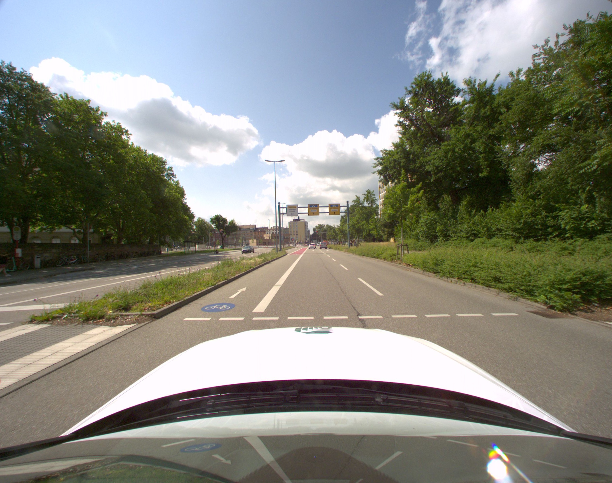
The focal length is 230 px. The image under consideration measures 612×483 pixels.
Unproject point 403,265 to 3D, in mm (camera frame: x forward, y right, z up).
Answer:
(12893, 5268, -1404)

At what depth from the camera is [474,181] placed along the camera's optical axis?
23971mm

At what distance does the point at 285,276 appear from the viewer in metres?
10.1

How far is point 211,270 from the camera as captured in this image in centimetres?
1003

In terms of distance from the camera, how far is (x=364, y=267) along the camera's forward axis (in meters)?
13.0

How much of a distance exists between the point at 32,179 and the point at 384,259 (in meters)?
27.3

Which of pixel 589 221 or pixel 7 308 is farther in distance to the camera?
pixel 589 221

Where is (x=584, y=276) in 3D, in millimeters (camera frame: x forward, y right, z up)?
(4851, 5811, -771)

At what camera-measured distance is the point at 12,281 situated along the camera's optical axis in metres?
12.8

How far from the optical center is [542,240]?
40.7ft

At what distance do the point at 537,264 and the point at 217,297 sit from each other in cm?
818

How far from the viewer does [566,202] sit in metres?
11.9

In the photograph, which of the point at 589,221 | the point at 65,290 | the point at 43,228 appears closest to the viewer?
the point at 65,290

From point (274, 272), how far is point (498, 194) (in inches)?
1083

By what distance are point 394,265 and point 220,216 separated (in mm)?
65912

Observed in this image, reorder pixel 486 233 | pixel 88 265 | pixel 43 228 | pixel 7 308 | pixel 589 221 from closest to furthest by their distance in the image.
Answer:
pixel 7 308 < pixel 589 221 < pixel 486 233 < pixel 88 265 < pixel 43 228

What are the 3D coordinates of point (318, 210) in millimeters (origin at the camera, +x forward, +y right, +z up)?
(35596, 1333, 4523)

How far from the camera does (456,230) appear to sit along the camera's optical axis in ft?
61.7

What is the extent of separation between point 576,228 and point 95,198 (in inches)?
1317

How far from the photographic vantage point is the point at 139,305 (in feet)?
16.7

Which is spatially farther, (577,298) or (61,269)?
(61,269)

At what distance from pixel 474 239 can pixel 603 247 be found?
780 centimetres

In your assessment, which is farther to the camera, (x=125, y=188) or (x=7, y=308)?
(x=125, y=188)
